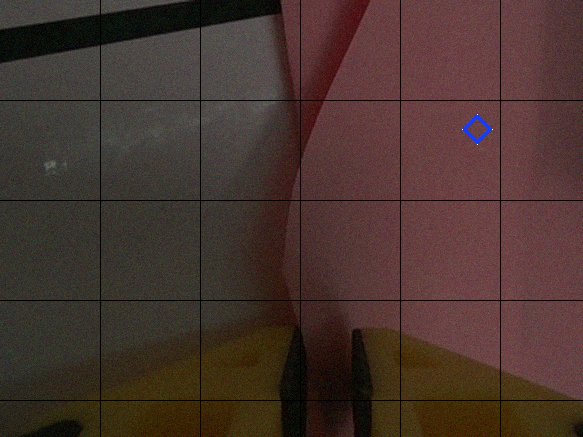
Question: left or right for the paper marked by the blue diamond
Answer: right

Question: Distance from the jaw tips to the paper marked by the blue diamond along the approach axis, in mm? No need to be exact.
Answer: 36

